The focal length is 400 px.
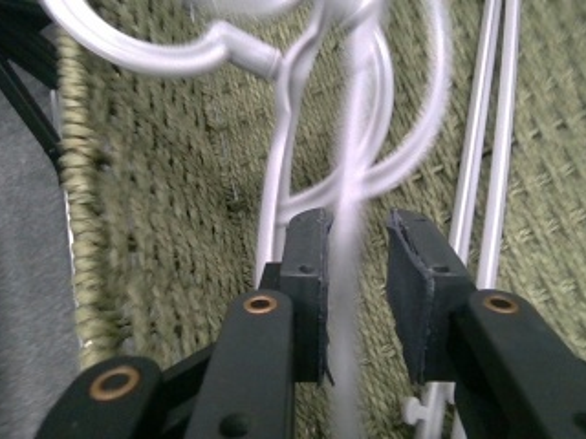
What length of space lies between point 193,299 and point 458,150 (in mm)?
150

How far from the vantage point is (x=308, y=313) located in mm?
77

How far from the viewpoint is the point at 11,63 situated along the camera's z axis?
3.675 feet

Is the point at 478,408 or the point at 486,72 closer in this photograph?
the point at 478,408

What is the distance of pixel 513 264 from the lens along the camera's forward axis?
17.9cm

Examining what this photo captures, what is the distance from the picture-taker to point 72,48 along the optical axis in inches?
4.94

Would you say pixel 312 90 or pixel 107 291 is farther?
pixel 312 90

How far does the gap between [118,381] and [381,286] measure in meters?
0.152

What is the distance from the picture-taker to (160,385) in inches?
2.38

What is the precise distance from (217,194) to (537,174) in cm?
16.1

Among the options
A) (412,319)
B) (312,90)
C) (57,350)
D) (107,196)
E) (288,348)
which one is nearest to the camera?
(288,348)

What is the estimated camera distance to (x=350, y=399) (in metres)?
0.180

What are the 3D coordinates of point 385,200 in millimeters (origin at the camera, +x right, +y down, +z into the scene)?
(49, -10, 206)

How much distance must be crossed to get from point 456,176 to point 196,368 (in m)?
0.172

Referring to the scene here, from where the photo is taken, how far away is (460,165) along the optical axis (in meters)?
0.199

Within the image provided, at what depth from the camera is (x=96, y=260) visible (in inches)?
4.01

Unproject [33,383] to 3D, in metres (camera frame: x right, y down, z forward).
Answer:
(-0.577, 0.367, 0.920)
